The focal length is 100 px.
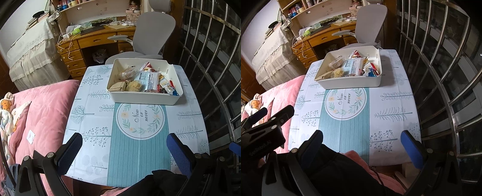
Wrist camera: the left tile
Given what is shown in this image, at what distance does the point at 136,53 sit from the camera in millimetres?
1061

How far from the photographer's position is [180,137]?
333mm

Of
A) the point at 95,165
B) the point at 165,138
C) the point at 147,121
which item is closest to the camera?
the point at 95,165

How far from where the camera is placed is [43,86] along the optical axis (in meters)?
0.832

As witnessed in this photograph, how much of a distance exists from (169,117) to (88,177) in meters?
0.410

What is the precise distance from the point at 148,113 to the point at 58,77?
1520 mm

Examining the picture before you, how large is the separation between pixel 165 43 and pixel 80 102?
73.7 centimetres

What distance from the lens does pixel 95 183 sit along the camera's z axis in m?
0.263

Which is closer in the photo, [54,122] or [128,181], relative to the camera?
[128,181]

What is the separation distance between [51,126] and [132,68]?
640 mm

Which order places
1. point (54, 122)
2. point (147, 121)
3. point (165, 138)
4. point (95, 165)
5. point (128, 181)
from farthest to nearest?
1. point (54, 122)
2. point (147, 121)
3. point (165, 138)
4. point (95, 165)
5. point (128, 181)

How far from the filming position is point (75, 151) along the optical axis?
0.089 m

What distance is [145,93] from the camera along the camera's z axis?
376mm

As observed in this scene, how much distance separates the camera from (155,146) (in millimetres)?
331

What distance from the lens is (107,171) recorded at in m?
0.291

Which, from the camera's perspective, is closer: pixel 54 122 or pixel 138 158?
pixel 138 158

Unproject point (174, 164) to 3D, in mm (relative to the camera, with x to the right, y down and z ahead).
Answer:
(200, 241, 275)

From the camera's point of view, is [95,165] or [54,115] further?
[54,115]

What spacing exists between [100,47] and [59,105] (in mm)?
1318

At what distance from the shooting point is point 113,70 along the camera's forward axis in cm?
48.9

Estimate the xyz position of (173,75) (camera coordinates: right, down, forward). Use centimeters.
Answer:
(27.1, -12.1, 46.7)

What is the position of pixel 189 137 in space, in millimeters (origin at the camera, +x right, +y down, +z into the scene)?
(291, 162, 324)

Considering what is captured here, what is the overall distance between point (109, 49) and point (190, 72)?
1.374 m
